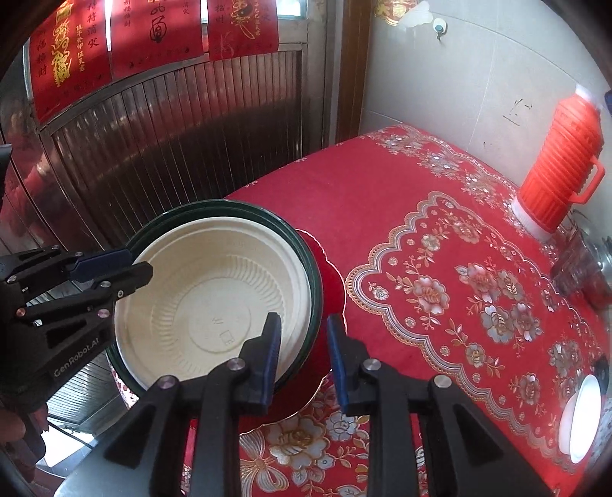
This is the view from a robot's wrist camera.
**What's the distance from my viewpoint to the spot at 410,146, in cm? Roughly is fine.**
Approximately 46 centimetres

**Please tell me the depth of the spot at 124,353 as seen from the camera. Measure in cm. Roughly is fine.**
Approximately 12 centimetres

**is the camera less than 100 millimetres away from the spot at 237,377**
Yes

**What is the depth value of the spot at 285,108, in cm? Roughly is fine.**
Approximately 54 centimetres

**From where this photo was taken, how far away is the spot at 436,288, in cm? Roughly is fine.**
Approximately 24 centimetres

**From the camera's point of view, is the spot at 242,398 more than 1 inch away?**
Yes

